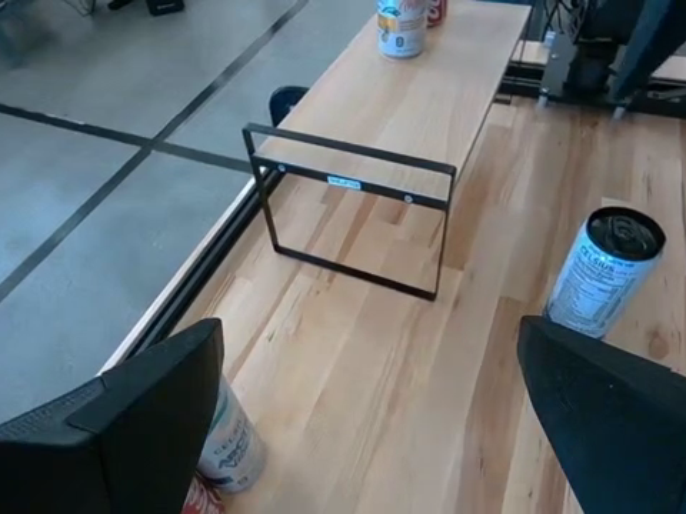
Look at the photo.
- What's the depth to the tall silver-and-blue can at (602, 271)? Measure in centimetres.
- Maybe 34.9cm.
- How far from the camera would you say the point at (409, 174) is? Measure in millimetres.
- I'd say 414mm.
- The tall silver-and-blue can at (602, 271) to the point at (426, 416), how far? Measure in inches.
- 7.7in
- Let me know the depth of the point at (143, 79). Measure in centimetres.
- It's roughly 266.0cm from the lens.
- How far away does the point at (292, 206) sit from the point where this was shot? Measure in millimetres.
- Maybe 615mm.
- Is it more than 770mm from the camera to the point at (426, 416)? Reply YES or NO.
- NO
